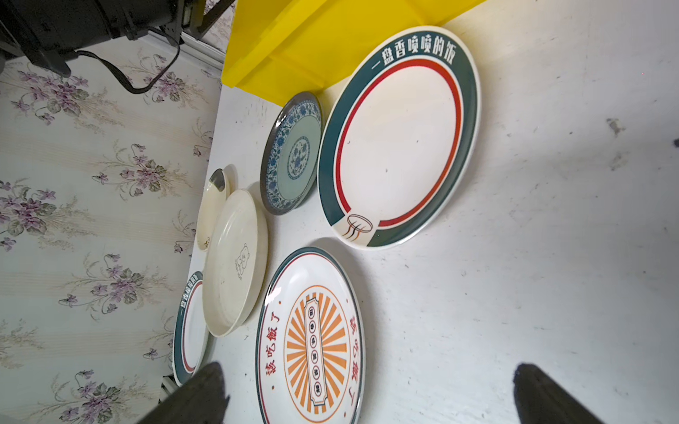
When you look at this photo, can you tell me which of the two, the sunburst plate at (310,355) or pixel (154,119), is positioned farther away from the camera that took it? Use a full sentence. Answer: Of the sunburst plate at (310,355) and pixel (154,119), the one farther from the camera is pixel (154,119).
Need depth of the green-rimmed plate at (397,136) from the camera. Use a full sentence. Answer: The distance from the camera to the green-rimmed plate at (397,136) is 25.9 centimetres.
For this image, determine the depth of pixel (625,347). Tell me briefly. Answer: Pixel (625,347) is at a depth of 12.4 centimetres.
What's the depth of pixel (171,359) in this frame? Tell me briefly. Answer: Pixel (171,359) has a depth from the camera of 71.6 centimetres.
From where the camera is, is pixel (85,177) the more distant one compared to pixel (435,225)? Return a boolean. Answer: True
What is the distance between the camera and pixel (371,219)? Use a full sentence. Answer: Judging by eye, pixel (371,219) is 26.0 centimetres from the camera.
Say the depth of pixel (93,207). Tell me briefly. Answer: Pixel (93,207) sits 66.9 centimetres from the camera.
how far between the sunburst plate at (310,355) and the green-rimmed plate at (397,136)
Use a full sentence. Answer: From the sunburst plate at (310,355) to the green-rimmed plate at (397,136) it is 21.2 centimetres.
